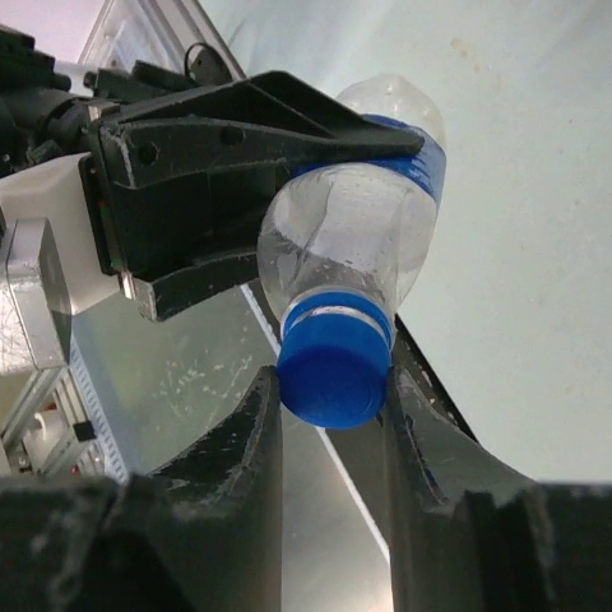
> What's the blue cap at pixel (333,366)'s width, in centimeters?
2.7 cm
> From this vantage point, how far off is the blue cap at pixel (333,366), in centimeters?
13.5 cm
